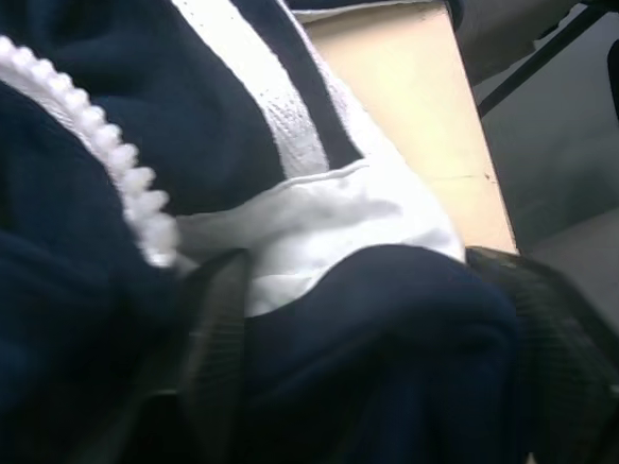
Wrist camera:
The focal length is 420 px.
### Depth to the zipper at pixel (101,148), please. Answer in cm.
8.1 centimetres.

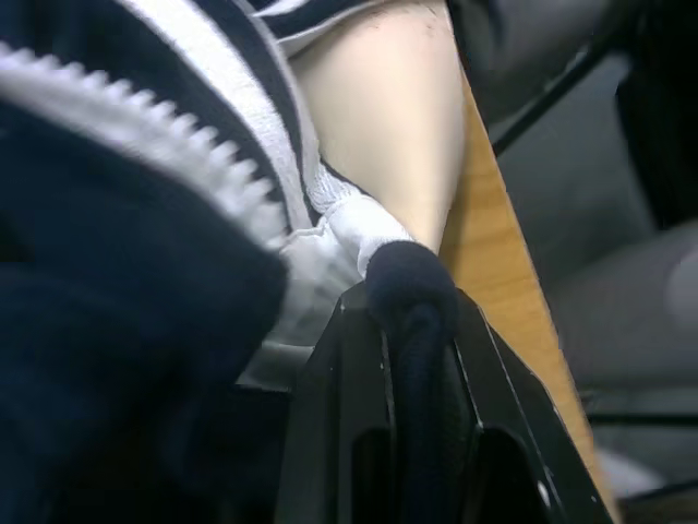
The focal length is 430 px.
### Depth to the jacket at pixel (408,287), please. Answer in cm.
7.2 centimetres.

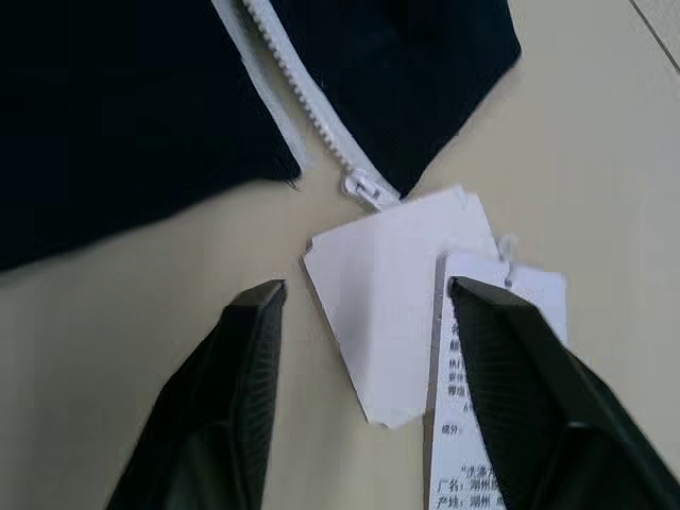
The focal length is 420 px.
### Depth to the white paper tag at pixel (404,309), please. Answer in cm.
14.4 centimetres.

